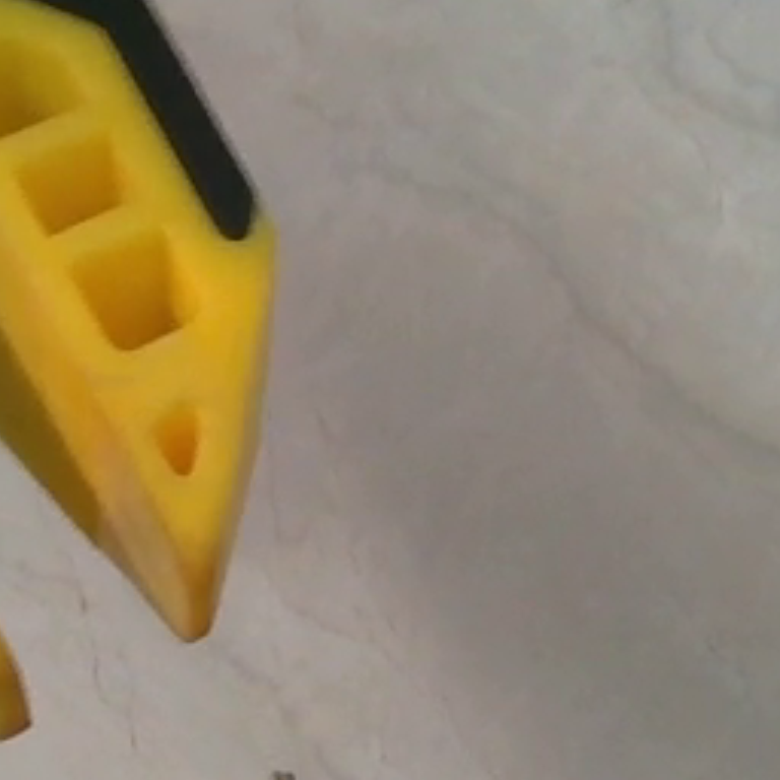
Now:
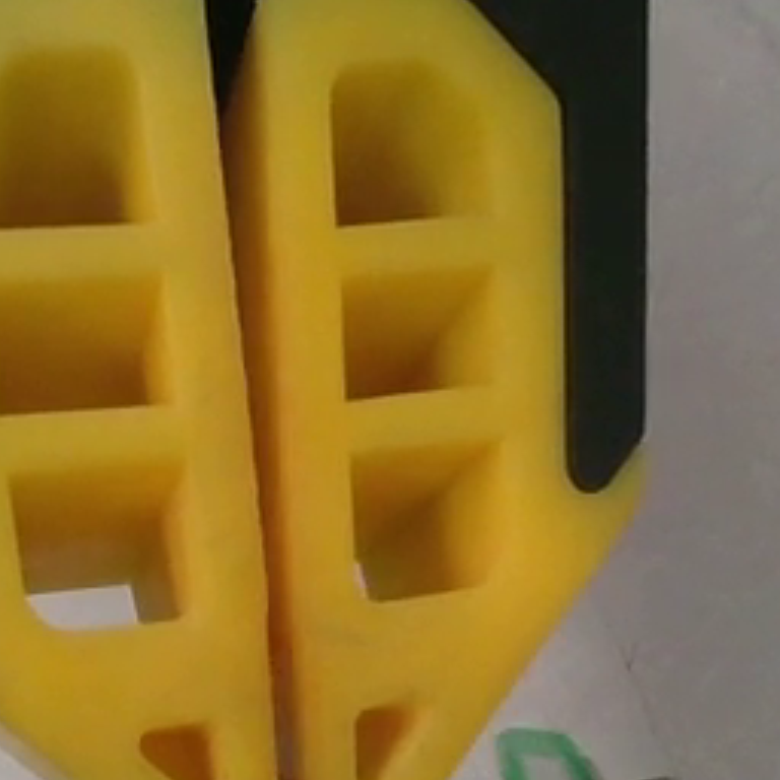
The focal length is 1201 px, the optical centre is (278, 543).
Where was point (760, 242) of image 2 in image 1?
[547, 400]
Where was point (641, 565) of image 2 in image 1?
[503, 707]
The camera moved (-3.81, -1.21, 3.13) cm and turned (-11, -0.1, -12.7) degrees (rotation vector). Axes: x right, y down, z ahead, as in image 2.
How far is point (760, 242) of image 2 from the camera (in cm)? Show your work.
Match in image 1: (547, 400)
Lens distortion: small
Corrected for the turn = (547, 400) rotated by (11, 0.1, 12.7) degrees = (611, 226)
Parallax in x = 611 - 760 = -149 px
Pixels from centre = 611 - 278 = 333 px
Depth = (focal length * move right - pixels from centre * move ahead) / parallax = (1201 * (-3.81) - 333 * 3.13) / (-149) = (-4575.81 - 1042.29) / (-149) = -5618.1 / (-149) = 37.7 cm
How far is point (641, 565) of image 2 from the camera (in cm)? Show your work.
Match in image 1: (503, 707)
Lens distortion: small
Corrected for the turn = (503, 707) rotated by (11, 0.1, 12.7) degrees = (487, 522)
Parallax in x = 487 - 641 = -154 px
Pixels from centre = 487 - 278 = 209 px
Depth = (focal length * move right - pixels from centre * move ahead) / parallax = (1201 * (-3.81) - 209 * 3.13) / (-154) = (-4575.81 - 654.17) / (-154) = -5229.98 / (-154) = 34.0 cm
